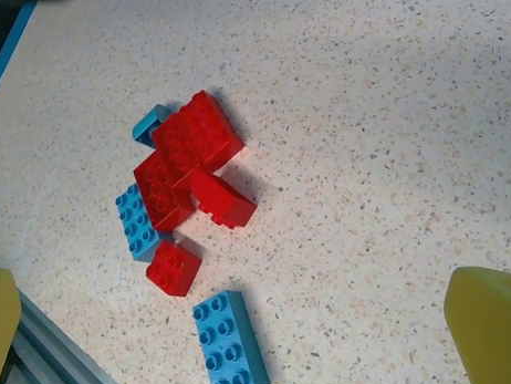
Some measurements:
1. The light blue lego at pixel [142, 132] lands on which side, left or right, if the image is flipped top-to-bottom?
Left.
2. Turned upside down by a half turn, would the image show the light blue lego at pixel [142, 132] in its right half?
Yes.
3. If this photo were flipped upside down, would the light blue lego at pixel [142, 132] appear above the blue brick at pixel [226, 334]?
No.
